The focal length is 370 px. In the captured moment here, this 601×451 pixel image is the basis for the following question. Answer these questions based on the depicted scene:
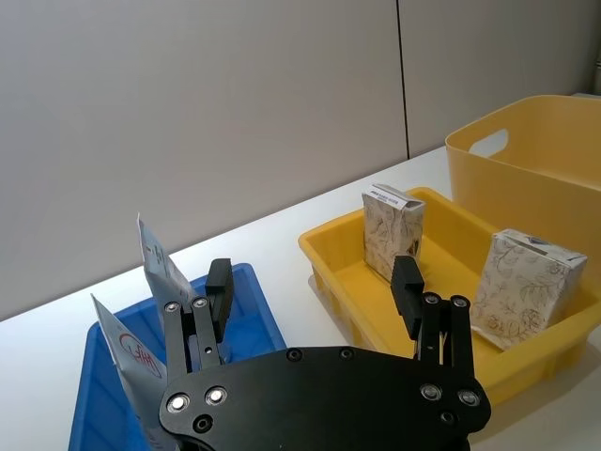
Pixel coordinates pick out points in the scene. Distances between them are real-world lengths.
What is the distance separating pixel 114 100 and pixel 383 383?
437mm

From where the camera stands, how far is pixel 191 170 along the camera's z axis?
0.49 m

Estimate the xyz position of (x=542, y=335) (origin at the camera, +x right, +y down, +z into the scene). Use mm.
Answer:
(173, 78, 261)

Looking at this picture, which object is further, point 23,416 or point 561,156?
point 561,156

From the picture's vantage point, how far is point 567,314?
0.977ft

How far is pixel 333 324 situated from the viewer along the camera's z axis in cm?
40.0

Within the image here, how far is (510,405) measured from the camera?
0.29m

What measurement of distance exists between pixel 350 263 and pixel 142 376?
0.29 metres

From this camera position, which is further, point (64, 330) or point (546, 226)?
point (64, 330)

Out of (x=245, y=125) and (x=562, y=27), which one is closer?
(x=245, y=125)

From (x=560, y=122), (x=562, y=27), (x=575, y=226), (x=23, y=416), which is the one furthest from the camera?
(x=562, y=27)

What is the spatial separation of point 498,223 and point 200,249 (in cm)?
39.4

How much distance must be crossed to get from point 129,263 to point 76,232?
0.270ft

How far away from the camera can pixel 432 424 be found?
0.318 ft

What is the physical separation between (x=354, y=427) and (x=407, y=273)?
0.08m

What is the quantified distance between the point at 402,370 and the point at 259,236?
17.78 inches

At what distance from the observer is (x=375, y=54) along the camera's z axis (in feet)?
1.71

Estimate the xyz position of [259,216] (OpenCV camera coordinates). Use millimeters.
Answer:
(-63, -15, 579)

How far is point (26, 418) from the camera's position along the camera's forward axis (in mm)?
376

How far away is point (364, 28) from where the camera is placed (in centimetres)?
50.0

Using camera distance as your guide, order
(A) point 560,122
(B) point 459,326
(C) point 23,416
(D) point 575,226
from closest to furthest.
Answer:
(B) point 459,326 < (D) point 575,226 < (C) point 23,416 < (A) point 560,122

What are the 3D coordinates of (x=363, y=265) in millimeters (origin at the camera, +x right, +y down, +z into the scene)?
(79, 49, 456)

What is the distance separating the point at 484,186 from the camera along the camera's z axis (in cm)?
38.9
